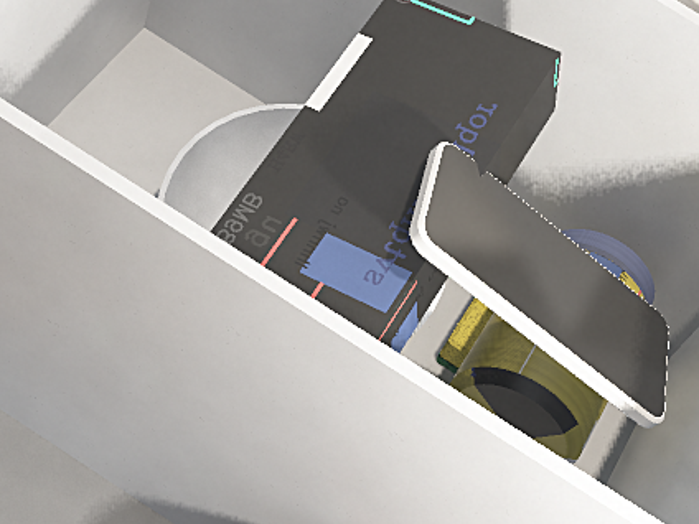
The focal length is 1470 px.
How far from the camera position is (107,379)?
650 millimetres

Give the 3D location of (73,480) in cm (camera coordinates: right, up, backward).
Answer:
(-13.5, -10.6, -71.6)

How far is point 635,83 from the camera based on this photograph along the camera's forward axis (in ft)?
2.376

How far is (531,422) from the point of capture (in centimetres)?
70.7

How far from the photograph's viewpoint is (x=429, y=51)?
67.1 centimetres

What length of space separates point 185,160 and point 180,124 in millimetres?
89

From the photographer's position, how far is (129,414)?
2.172ft

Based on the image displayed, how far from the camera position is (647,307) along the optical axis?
2.185ft

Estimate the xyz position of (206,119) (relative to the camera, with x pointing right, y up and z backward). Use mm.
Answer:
(-83, 83, -853)

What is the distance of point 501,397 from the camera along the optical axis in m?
0.705

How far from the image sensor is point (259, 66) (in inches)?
33.51
